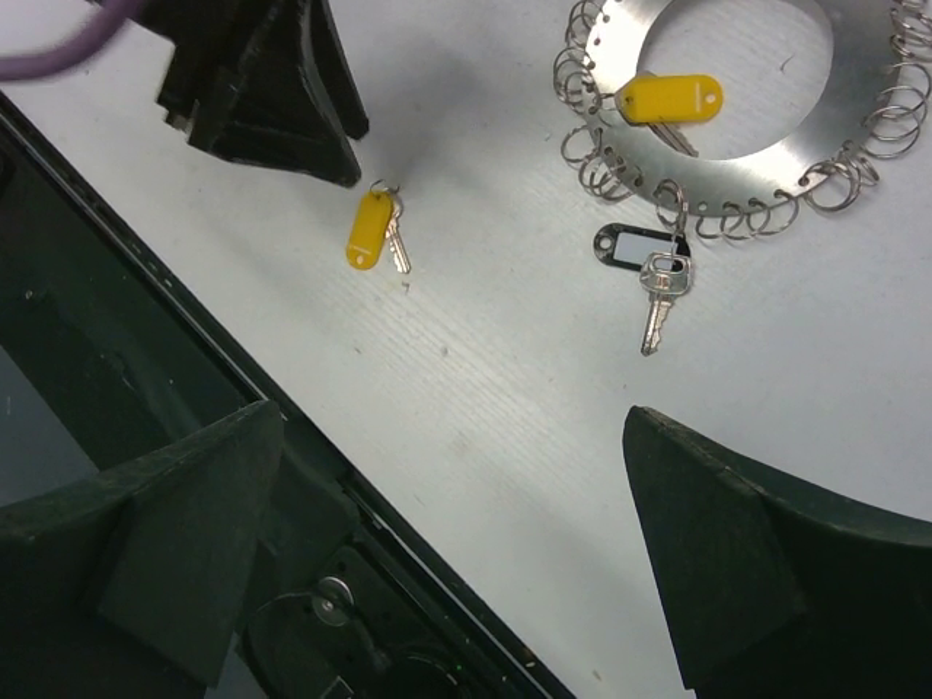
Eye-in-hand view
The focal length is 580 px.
Q: Determine whether the yellow key @ <376, 207> is within 100mm of the end-effector fingertips.
A: no
Q: Are my fingertips within 500mm of the yellow-tagged key @ <651, 98>?
A: yes
